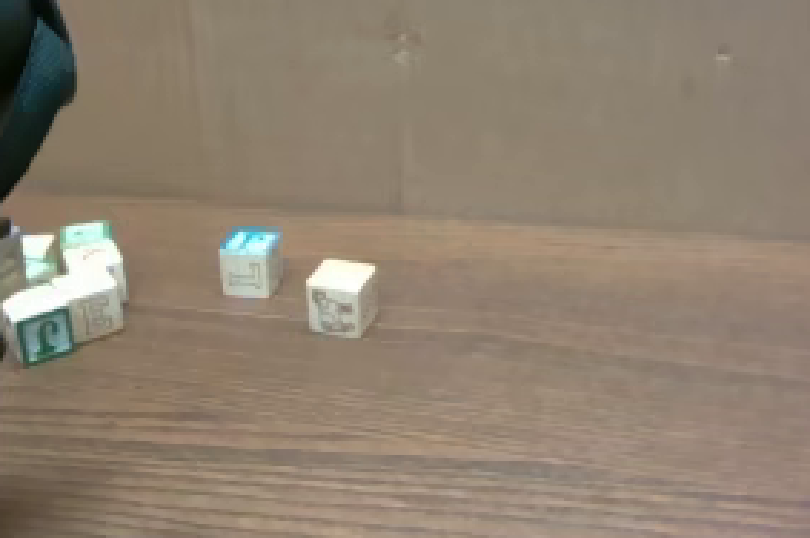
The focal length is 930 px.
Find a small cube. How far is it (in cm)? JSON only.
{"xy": [342, 284], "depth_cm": 49.2}
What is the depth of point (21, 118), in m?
0.235
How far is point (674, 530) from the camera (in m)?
0.354
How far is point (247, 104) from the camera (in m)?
0.659
